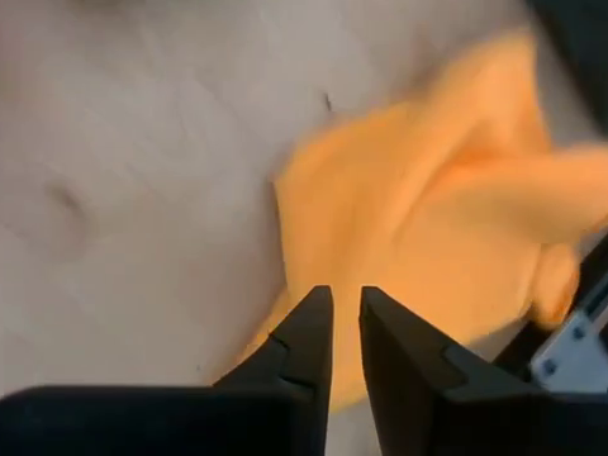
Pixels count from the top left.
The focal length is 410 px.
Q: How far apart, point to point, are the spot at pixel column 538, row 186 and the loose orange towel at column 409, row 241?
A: 6.7 cm
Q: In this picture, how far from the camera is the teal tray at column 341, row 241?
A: not in frame
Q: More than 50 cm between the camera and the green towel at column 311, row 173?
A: not visible
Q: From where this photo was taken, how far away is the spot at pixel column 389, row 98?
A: 23.8 cm
